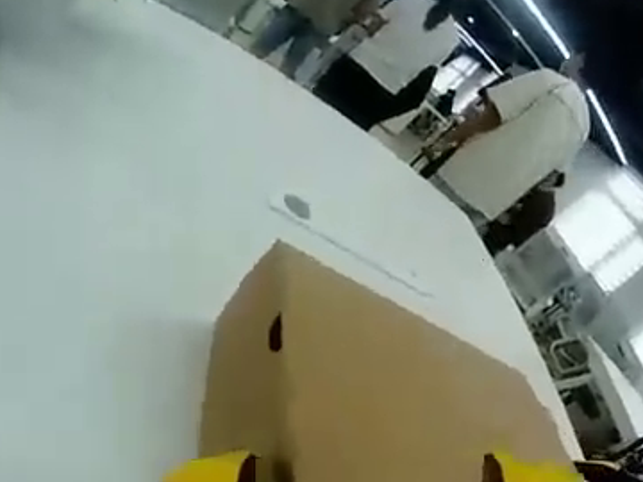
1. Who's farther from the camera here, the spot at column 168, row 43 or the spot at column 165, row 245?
spot at column 168, row 43
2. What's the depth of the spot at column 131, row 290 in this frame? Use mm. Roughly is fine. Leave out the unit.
236
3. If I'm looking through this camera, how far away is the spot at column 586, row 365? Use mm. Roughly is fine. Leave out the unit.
1782
